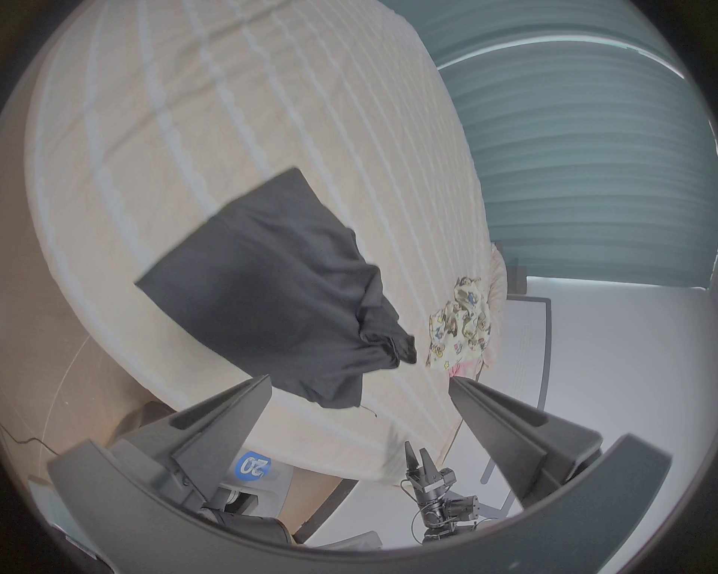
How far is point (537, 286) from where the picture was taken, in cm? 128.8 centimeters
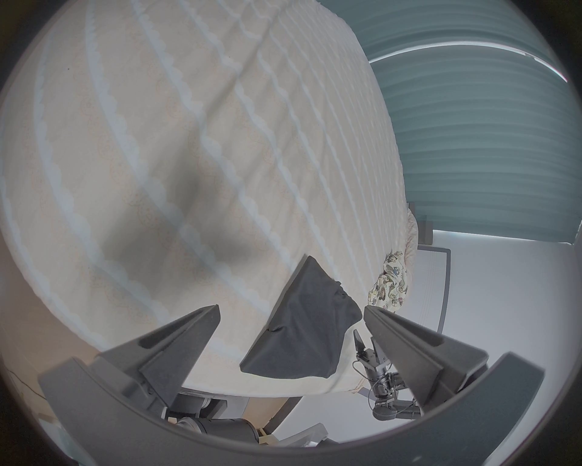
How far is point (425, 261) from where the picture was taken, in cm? 123.4 centimeters
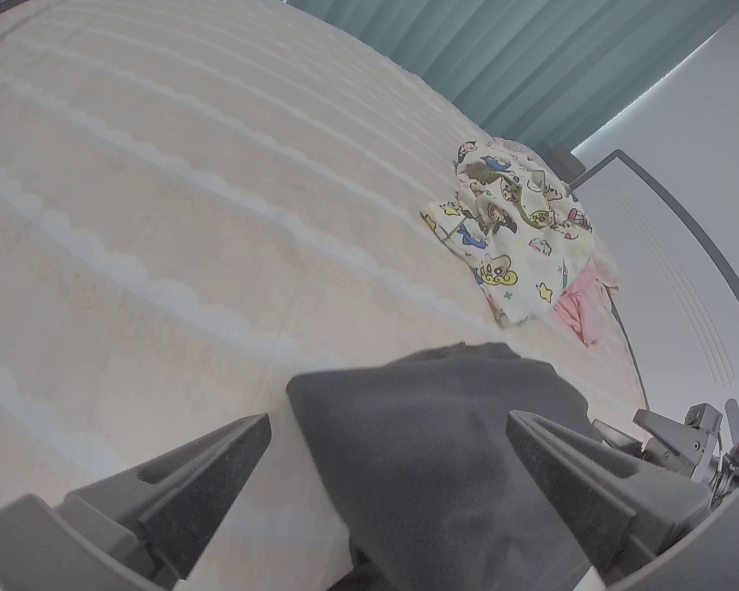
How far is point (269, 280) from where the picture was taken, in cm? 13.8 centimeters
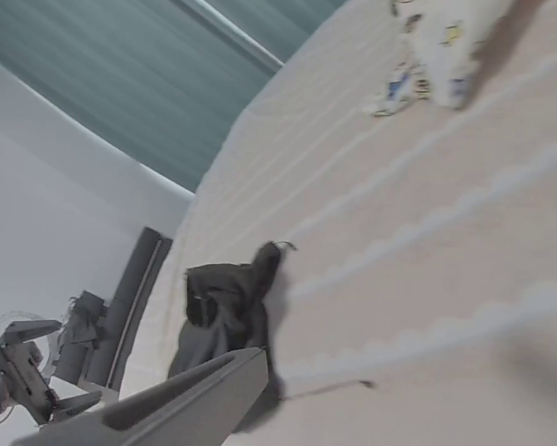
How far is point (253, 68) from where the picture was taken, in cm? 182.9 centimeters
